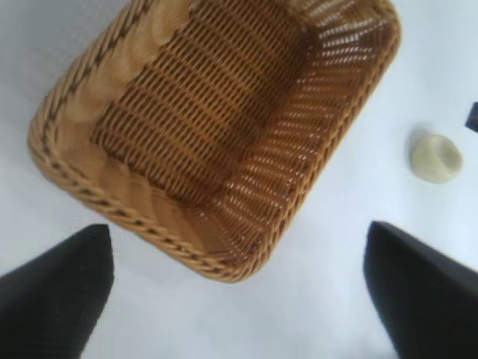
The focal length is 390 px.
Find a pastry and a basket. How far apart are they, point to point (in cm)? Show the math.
Pastry: at (435, 158), depth: about 47.3 cm
Basket: at (160, 240), depth: about 25.2 cm
Gap across the image: about 29.4 cm
Depth gap = 47.3 - 25.2 = 22.1 cm
Total distance = sqrt(gap across the image^2 + depth gap^2) = sqrt(29.4^2 + 22.1^2) = 36.8 cm
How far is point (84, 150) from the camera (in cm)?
27.4
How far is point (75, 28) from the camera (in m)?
0.308
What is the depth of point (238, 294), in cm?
39.4
